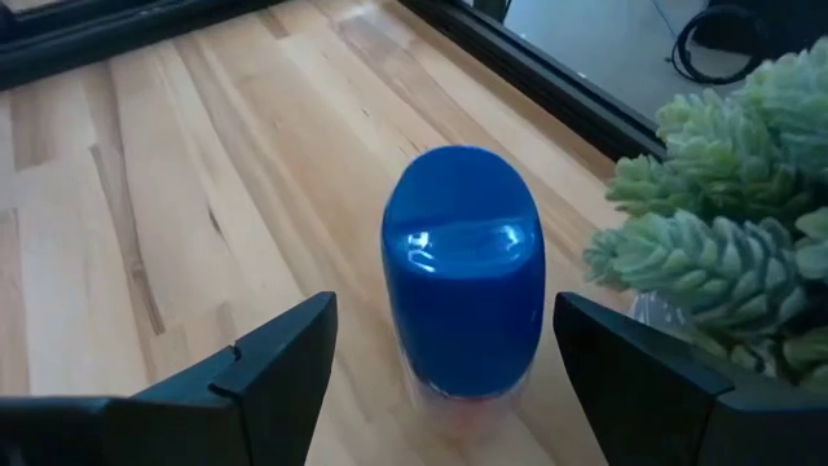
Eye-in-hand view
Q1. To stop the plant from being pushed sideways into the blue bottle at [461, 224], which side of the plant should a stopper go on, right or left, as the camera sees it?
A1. left

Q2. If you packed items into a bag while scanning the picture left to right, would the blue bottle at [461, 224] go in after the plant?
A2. no

